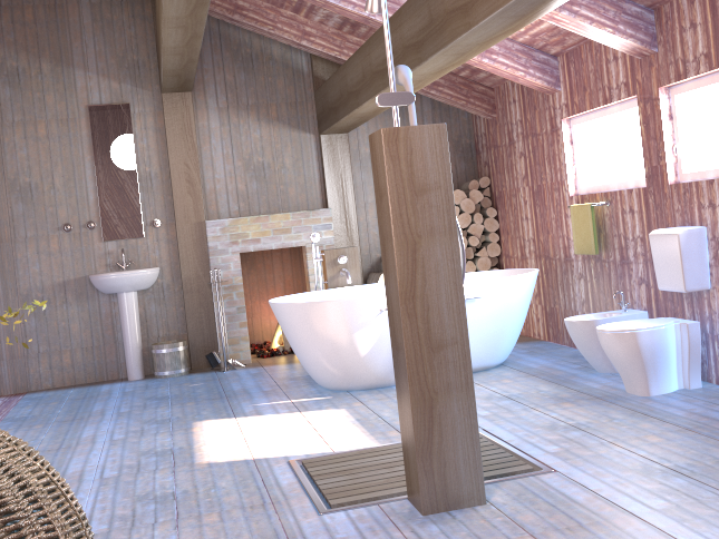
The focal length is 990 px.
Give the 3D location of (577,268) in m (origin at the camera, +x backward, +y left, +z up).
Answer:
(-7.33, -1.64, 0.00)

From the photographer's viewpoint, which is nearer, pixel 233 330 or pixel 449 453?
pixel 449 453

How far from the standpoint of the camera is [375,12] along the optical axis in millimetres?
4122

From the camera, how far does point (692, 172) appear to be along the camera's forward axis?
5.62 m

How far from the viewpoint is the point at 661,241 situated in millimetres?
5592

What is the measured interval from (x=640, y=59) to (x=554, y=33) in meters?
0.93

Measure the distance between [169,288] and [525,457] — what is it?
5171 millimetres

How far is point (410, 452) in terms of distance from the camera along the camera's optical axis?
12.7ft

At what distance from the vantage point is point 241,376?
8110mm

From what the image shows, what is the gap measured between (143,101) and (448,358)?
5.85 meters

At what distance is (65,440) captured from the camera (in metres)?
6.24

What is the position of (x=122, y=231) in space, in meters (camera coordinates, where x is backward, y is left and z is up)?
(-8.83, 2.08, 0.34)

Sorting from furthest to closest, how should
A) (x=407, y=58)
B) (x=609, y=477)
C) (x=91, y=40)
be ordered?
(x=91, y=40) → (x=407, y=58) → (x=609, y=477)

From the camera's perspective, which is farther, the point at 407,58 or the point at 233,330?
the point at 233,330

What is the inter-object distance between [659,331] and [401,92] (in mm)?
2291

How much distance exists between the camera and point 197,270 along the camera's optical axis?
8.90 m

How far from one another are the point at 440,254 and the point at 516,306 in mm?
3246

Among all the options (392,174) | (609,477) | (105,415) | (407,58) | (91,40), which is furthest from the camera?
(91,40)

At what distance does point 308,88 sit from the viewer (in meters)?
9.15

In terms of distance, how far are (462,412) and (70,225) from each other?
19.1 feet

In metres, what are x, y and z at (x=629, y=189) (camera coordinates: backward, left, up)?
(-6.32, -1.76, 0.52)

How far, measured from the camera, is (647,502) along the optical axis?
11.8ft

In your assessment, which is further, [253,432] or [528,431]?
[253,432]
